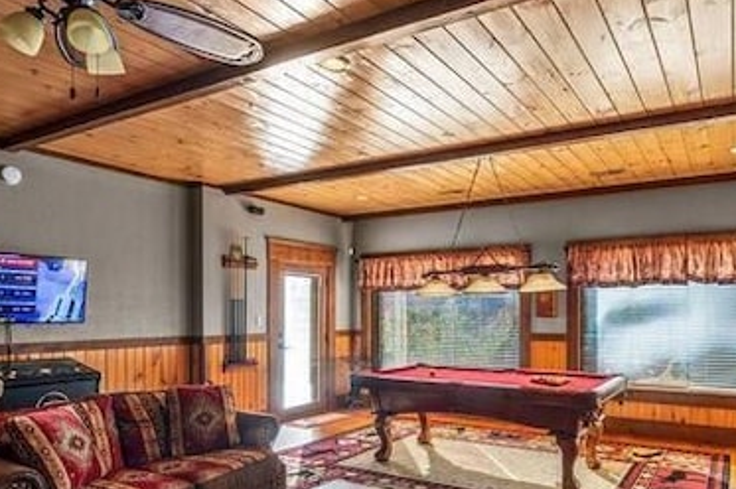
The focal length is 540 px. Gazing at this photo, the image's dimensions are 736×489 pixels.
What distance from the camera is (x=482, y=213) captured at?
6.77m

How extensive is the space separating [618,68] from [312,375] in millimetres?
5529

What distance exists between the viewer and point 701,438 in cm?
489

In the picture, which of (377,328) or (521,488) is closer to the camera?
(521,488)

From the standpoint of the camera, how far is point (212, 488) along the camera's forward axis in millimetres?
2939

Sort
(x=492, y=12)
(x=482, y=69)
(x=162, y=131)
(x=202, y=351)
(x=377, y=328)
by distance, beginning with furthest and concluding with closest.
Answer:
(x=377, y=328)
(x=202, y=351)
(x=162, y=131)
(x=482, y=69)
(x=492, y=12)

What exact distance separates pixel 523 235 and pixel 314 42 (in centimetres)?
421

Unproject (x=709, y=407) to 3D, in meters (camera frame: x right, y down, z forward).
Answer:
(3.48, 1.64, 4.88)

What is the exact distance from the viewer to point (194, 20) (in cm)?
217

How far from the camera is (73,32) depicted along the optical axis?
2108mm

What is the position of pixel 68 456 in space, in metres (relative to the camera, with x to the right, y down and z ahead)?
(-1.48, 1.08, 2.85)

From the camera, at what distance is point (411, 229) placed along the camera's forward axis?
24.3 feet

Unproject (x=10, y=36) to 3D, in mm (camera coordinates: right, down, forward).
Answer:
(-1249, -722, 2264)

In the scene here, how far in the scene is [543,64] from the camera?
9.76 feet

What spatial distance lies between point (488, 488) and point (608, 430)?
96.8 inches

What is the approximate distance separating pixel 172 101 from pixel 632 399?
5.01 metres

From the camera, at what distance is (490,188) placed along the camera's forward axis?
6.05 metres

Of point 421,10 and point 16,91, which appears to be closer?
point 421,10

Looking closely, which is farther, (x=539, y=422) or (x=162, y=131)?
(x=162, y=131)

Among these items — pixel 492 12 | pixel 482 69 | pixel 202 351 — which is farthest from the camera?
pixel 202 351

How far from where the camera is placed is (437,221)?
715cm

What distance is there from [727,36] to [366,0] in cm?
177

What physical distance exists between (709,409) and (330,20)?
500 centimetres
